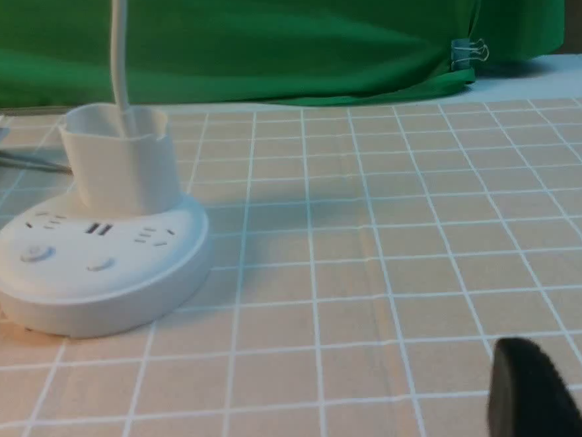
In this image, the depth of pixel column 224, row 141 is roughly 565mm.
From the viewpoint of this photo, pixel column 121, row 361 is 345mm away.
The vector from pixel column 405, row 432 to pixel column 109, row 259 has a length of 199mm.
